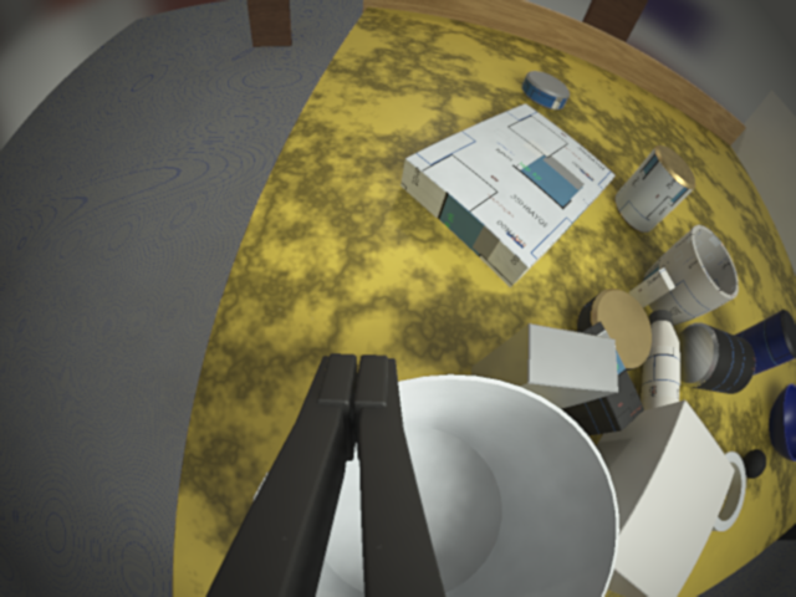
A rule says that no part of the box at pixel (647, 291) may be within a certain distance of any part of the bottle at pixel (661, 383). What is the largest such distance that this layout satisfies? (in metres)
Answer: 0.01
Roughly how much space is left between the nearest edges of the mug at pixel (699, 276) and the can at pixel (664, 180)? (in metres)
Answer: 0.05
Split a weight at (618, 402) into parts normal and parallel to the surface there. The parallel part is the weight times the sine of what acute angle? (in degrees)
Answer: 1
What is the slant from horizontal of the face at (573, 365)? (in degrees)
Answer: 0
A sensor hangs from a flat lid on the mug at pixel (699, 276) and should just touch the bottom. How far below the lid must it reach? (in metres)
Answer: 0.09
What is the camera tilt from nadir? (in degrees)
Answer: 25
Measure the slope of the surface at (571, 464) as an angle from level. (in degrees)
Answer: 86
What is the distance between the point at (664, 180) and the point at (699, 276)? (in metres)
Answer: 0.13
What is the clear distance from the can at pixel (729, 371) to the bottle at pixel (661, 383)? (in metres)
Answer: 0.02
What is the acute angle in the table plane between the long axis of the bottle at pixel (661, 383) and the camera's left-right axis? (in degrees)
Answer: 71
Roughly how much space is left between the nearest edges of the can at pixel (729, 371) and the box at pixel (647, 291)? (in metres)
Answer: 0.05
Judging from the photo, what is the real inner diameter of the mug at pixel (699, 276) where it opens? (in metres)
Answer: 0.09
